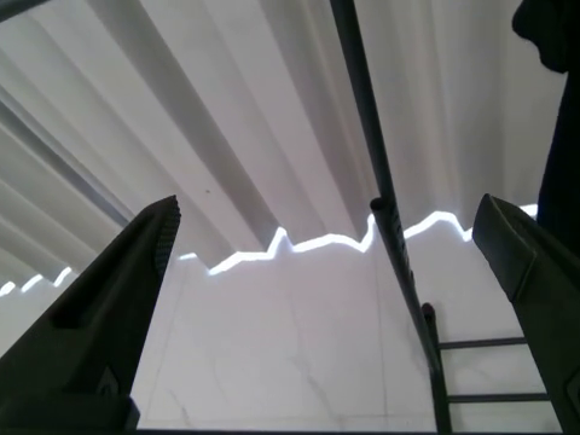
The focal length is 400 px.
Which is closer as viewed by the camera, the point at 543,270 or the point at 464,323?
the point at 543,270

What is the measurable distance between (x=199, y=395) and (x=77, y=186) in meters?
0.836

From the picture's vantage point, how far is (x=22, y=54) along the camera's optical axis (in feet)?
2.932

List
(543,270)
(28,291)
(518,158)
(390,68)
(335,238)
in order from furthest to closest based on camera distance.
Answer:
(28,291) > (335,238) > (518,158) > (390,68) > (543,270)

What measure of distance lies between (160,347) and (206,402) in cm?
30.0

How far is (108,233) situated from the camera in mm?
1592

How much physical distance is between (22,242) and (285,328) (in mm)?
1175

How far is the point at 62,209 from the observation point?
1.487 meters

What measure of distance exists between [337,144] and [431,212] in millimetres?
412

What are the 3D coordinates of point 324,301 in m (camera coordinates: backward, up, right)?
(-1.312, -0.282, 0.114)

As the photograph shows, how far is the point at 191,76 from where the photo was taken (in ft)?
3.043

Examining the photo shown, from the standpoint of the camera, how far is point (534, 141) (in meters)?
1.077

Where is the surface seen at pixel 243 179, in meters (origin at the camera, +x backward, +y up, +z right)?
(-1.230, 0.119, -0.146)

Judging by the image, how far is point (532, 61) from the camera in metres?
0.895

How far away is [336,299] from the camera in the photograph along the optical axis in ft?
4.261

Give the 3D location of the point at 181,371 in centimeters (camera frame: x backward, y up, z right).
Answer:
(-134.4, -53.0, -37.2)

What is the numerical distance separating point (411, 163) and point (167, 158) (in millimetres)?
704

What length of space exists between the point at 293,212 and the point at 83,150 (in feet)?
2.181

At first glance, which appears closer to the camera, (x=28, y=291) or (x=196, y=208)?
(x=196, y=208)

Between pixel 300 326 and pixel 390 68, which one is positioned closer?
pixel 390 68

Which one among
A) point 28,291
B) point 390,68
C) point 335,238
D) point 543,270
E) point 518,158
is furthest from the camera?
point 28,291

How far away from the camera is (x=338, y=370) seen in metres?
1.169

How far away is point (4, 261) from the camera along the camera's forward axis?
68.12 inches
